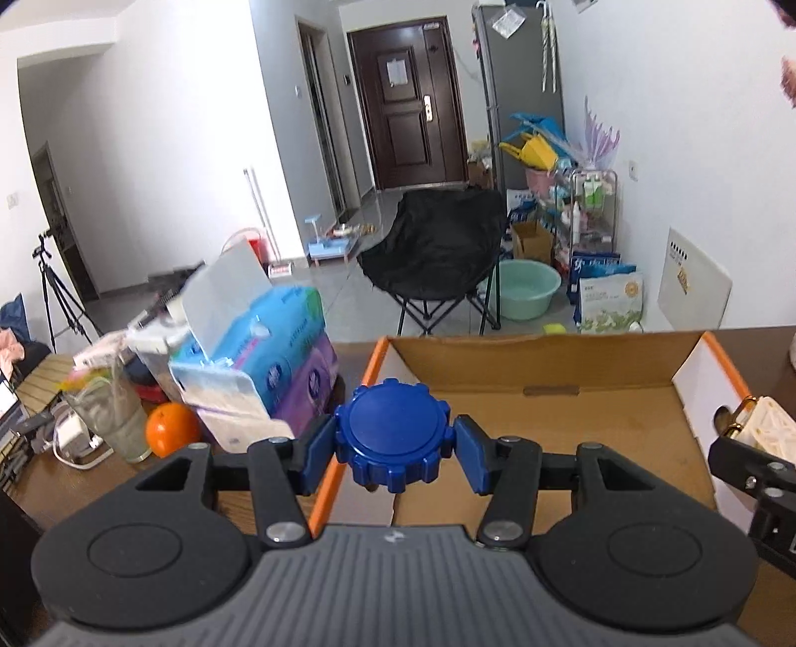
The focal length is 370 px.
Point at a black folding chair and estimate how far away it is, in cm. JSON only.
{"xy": [438, 248], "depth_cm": 156.2}
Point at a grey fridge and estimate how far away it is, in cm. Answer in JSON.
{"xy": [517, 79], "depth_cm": 214.7}
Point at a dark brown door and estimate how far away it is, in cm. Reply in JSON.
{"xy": [410, 104], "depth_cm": 385.3}
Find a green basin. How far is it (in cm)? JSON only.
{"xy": [527, 288], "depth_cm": 181.0}
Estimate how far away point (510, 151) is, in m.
2.340
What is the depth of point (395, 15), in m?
3.156
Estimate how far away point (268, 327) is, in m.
0.309
